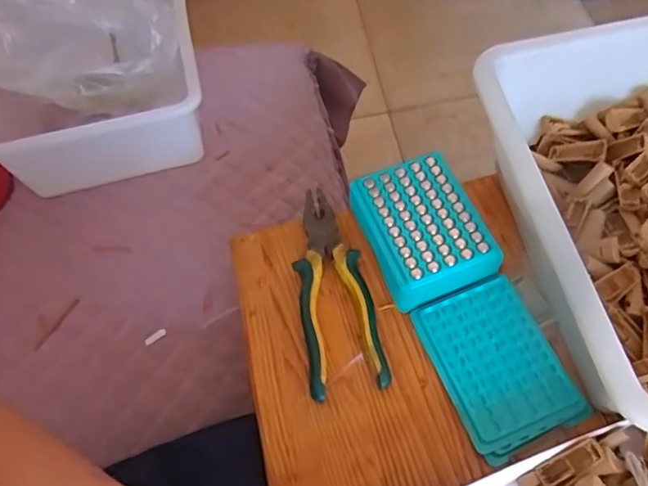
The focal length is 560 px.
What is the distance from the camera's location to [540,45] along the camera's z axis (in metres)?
0.464

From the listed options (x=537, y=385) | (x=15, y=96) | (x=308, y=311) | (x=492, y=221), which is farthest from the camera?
(x=15, y=96)

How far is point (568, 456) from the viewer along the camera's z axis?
0.390 meters

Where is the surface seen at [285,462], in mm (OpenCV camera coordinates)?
(-30, 175, 446)

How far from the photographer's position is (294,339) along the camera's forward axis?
502mm

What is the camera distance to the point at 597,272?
43.1 centimetres

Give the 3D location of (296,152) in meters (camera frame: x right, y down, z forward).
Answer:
(-0.035, -0.119, 0.737)

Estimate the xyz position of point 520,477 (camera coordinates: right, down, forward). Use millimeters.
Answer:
(148, 176, 408)

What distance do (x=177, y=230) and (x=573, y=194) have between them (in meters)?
0.442

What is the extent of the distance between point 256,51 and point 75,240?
16.19 inches

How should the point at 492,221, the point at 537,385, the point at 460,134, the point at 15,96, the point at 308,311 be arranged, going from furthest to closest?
the point at 460,134 > the point at 15,96 > the point at 492,221 > the point at 308,311 > the point at 537,385

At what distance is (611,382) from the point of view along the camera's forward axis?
0.333 meters

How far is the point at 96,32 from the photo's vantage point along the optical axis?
0.667 metres

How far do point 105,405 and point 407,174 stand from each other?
0.373 meters

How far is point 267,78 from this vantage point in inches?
32.37

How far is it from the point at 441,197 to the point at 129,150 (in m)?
0.375

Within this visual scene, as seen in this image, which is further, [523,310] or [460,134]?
[460,134]

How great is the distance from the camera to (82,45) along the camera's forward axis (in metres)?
0.693

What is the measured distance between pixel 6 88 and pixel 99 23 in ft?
0.422

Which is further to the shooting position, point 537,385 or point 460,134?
point 460,134

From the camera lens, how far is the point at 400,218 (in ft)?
1.628

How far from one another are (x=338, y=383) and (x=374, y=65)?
1187 millimetres

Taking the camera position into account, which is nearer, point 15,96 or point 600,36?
point 600,36
